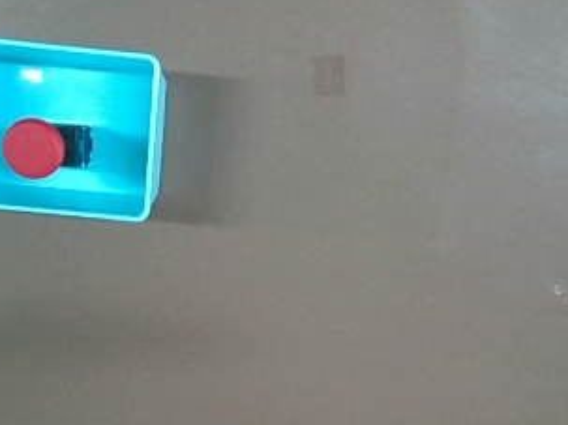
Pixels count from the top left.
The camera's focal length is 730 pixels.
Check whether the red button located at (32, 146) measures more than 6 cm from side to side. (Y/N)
N.

